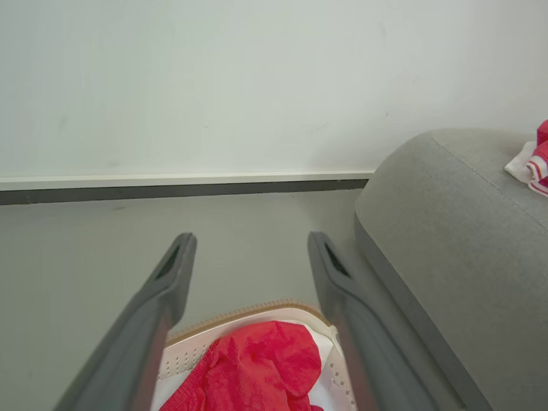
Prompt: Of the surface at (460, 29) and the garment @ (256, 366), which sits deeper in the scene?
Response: The surface at (460, 29)

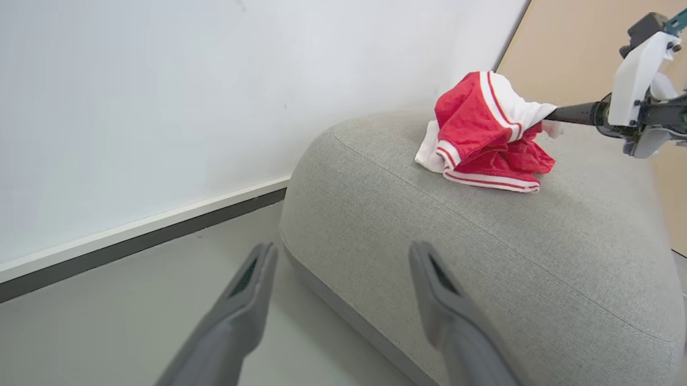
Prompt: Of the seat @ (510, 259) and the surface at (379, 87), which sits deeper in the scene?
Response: The surface at (379, 87)

